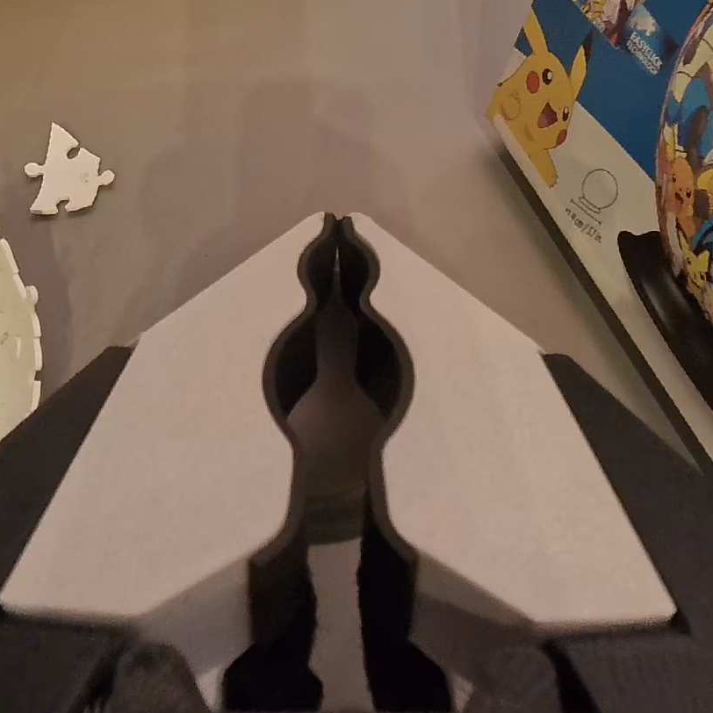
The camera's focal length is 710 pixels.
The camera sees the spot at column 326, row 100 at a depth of 265 mm.
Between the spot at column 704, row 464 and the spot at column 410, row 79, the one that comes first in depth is the spot at column 704, row 464.
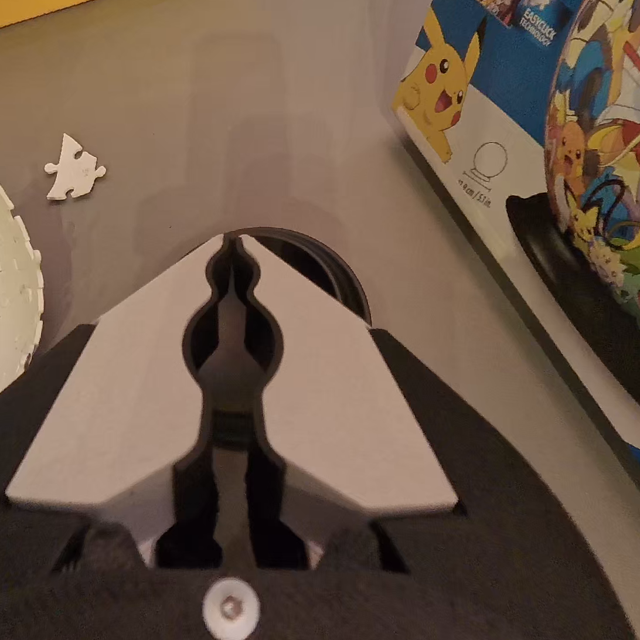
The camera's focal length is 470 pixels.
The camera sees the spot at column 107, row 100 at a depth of 239 mm.
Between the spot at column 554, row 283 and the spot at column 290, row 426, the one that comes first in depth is the spot at column 290, row 426.
